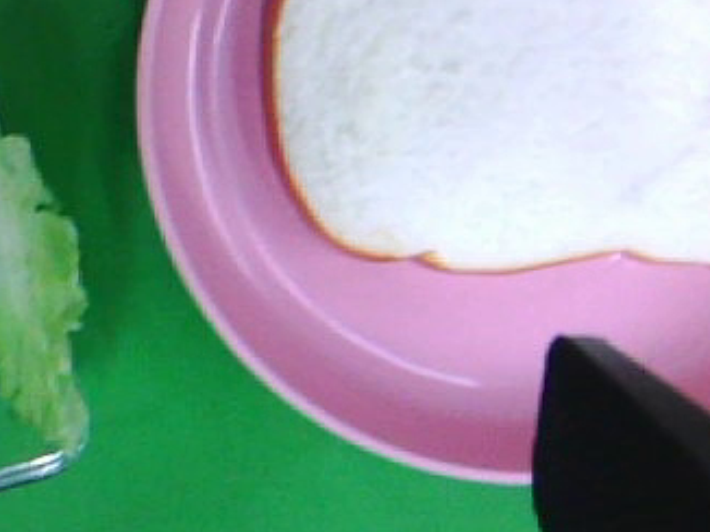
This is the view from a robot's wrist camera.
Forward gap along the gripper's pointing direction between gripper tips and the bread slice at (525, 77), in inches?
about 6.3 in

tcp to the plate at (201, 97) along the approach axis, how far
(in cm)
about 17.2 cm

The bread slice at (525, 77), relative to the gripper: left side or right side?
right

